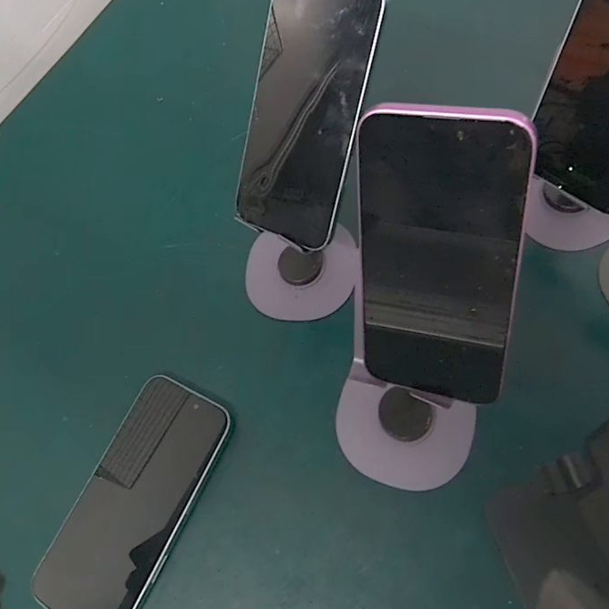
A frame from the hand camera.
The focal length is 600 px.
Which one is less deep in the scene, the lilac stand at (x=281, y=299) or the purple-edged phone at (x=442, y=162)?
the purple-edged phone
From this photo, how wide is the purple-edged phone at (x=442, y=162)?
around 68 millimetres
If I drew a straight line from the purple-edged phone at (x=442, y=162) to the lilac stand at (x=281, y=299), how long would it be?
around 209 millimetres
